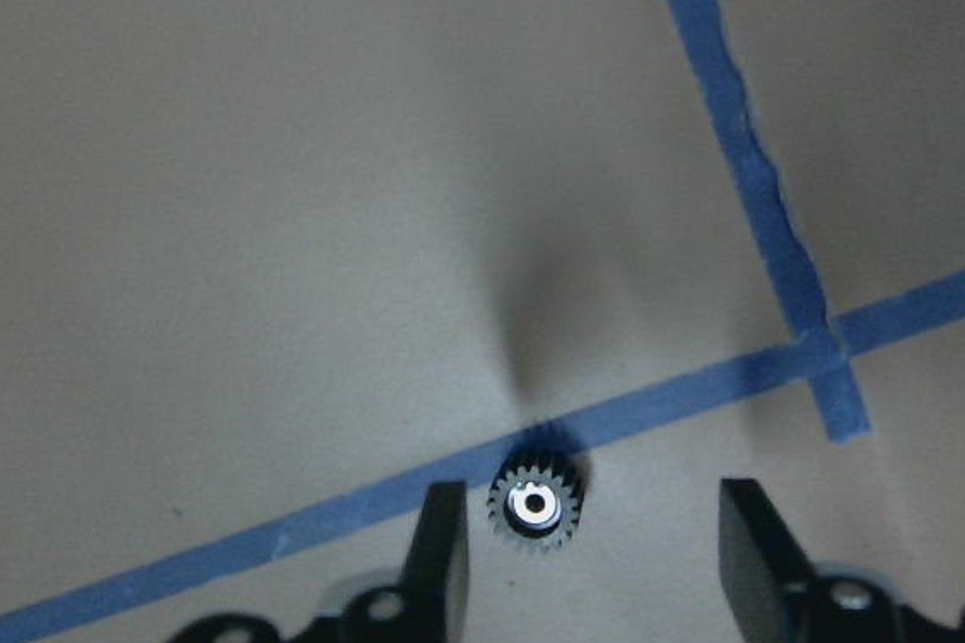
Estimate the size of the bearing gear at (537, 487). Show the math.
Physical size ≈ 2.3 cm
Opposite edges: (527, 548), (543, 451)
Size in the image = sqrt((543 - 527)^2 + (548 - 451)^2) = 98 px
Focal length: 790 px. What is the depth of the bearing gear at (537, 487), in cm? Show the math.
Distance = focal length * physical size / size in the image = 790 * 2.3 / 98 = 18.5 cm
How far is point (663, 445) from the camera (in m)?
0.185
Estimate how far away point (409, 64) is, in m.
0.181
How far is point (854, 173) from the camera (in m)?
0.172
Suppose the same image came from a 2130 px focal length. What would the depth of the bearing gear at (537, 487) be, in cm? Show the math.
Distance = focal length * physical size / size in the image = 2130 * 2.3 / 98 = 50.0 cm
